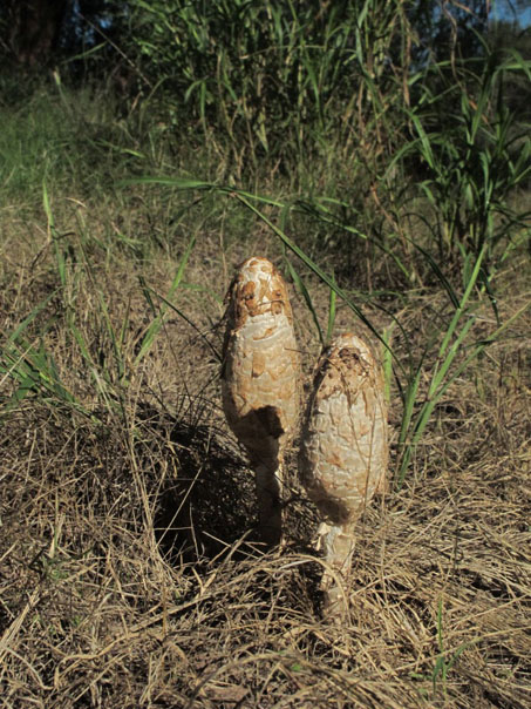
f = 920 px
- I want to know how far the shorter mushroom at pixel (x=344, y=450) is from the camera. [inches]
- It's about 15.3 inches away.
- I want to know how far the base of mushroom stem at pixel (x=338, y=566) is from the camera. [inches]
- It's about 17.0 inches away.
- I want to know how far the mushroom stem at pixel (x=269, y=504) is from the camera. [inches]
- It's about 18.7 inches away.
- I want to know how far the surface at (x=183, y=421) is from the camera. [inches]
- It's about 21.6 inches away.
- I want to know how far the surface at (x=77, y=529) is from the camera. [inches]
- It's about 18.7 inches away.
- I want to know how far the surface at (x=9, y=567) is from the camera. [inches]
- It's about 18.0 inches away.
